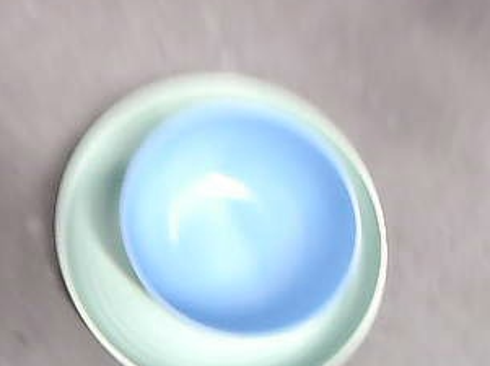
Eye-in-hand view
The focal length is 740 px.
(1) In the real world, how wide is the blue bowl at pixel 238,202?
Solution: Roughly 13.6 centimeters.
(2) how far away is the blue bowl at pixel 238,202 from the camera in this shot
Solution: Roughly 47.3 centimeters.
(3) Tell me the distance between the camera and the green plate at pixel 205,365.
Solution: Roughly 43.8 centimeters.
